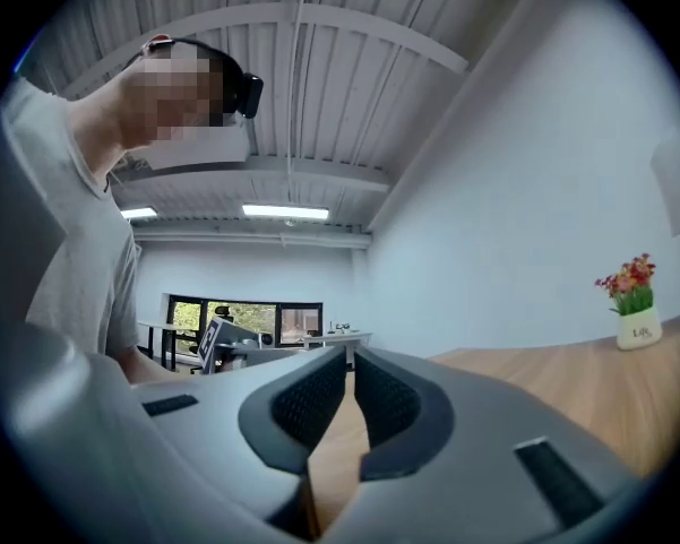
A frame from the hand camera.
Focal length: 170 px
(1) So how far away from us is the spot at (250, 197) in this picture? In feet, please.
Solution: Close to 8.6ft.
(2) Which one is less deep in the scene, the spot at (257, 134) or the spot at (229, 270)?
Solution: That would be the spot at (257, 134).
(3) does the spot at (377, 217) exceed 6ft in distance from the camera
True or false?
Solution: true
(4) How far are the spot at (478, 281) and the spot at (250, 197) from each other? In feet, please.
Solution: Roughly 10.8ft in a straight line.
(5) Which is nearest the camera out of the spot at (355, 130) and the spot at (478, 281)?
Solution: The spot at (478, 281) is nearer the lens.
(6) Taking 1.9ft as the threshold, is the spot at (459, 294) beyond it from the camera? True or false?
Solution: true
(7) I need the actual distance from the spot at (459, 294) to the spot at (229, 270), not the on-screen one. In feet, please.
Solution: Roughly 13.4ft in a straight line.
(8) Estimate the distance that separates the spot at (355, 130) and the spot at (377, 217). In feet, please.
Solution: Just about 4.9ft.
